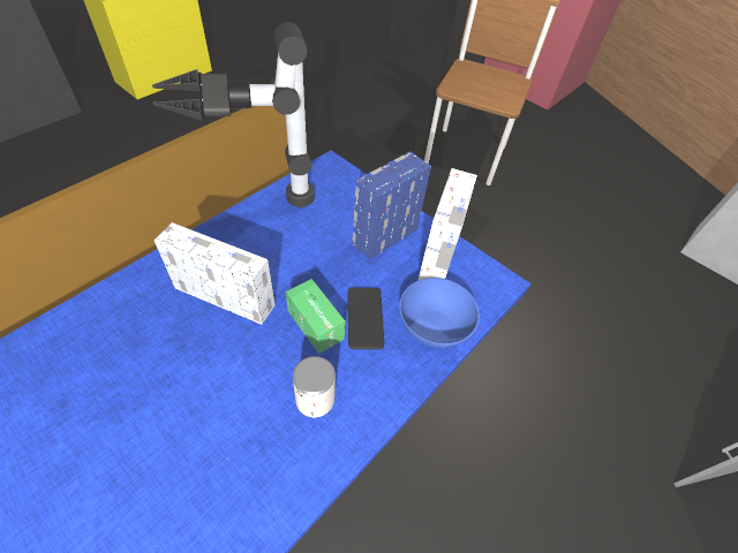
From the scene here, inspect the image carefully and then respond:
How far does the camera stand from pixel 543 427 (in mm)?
1766

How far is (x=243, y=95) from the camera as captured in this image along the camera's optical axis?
3.042 ft

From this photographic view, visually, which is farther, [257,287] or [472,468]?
[472,468]

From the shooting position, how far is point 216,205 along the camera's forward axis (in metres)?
1.38

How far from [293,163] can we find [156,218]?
1.431 feet

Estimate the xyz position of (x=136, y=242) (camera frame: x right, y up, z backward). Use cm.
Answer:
(-62.6, 9.2, -123.6)

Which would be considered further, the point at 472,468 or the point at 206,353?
the point at 472,468

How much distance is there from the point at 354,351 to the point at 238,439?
27.8 centimetres

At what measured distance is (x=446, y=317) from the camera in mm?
1018

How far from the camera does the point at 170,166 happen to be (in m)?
1.17

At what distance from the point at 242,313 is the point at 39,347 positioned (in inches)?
15.54

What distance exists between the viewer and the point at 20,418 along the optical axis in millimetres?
822

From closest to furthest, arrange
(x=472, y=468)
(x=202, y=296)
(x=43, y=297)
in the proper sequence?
1. (x=202, y=296)
2. (x=43, y=297)
3. (x=472, y=468)

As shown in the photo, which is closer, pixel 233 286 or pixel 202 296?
pixel 233 286

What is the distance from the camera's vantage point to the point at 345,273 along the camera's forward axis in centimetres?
107.8

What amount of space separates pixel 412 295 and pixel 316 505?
45.8cm

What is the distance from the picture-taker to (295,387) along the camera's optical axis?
2.588 feet

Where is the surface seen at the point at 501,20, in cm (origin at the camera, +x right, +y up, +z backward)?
(67.6, 131.4, -234.9)

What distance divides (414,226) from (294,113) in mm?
394

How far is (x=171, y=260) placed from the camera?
3.043 feet

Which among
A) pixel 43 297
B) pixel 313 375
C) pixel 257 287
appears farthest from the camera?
pixel 43 297

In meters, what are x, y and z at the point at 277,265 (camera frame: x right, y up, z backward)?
(-0.216, 0.026, -1.079)

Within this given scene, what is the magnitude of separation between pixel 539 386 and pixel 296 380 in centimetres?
138.5
